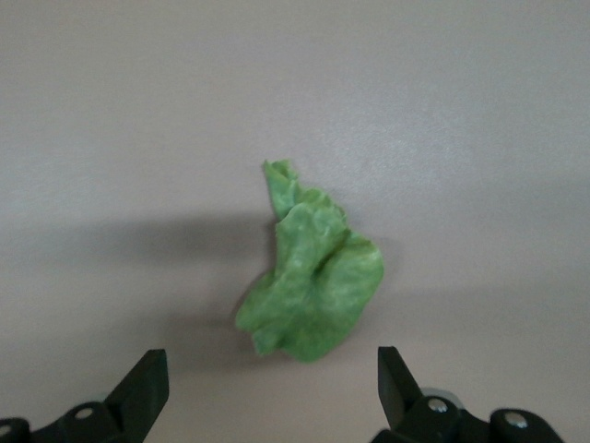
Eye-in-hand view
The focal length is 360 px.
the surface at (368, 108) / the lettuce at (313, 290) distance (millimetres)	123
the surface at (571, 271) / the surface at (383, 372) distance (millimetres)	189
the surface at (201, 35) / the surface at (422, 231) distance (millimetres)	195
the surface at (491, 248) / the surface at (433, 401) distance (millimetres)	168
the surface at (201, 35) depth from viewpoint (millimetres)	230
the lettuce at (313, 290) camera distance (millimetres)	223
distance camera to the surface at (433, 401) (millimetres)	106
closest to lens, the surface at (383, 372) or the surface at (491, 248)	surface at (383, 372)
